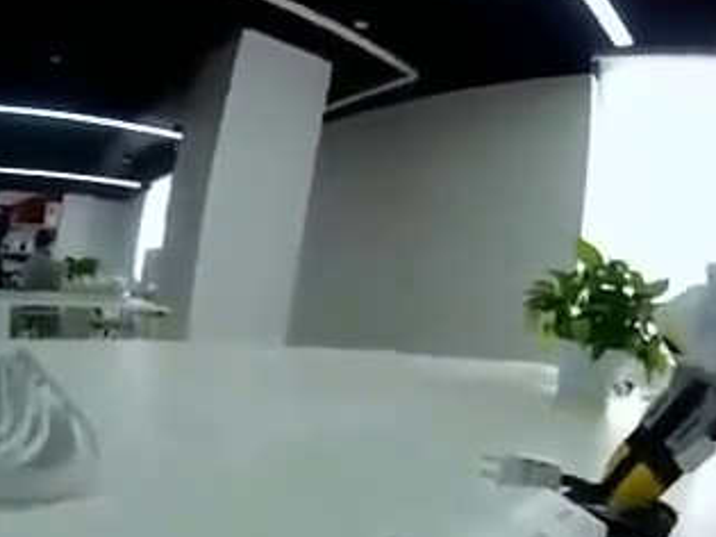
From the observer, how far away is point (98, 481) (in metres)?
0.24

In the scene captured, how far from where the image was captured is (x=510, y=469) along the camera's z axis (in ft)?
1.15

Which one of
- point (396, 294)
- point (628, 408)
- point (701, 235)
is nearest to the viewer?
point (628, 408)

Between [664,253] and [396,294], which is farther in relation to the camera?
[396,294]

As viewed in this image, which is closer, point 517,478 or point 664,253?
point 517,478

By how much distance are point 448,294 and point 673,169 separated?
1.51 meters

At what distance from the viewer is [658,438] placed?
0.31 meters

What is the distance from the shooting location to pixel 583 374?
0.93m

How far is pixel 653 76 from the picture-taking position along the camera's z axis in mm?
2186

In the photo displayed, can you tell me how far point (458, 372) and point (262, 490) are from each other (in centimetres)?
89.3

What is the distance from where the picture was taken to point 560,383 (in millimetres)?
987

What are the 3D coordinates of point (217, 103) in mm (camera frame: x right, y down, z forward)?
(-821, -1037, 2728)

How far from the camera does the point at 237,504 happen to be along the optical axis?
251 millimetres

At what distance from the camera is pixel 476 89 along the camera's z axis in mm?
2976

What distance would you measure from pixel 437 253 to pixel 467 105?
3.349 feet

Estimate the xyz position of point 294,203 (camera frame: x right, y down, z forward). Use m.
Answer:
(-0.385, -0.409, 2.957)

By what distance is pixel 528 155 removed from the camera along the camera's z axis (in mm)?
2660

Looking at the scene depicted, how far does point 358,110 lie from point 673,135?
227.4 centimetres

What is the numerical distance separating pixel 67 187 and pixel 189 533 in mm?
5251

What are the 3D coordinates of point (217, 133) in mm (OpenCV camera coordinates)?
(-792, -818, 2654)

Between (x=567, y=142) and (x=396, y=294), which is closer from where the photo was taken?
(x=567, y=142)

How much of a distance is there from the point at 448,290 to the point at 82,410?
2.61 meters

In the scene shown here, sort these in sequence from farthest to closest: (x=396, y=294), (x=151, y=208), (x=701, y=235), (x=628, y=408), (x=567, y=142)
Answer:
(x=151, y=208) > (x=396, y=294) > (x=567, y=142) > (x=701, y=235) > (x=628, y=408)
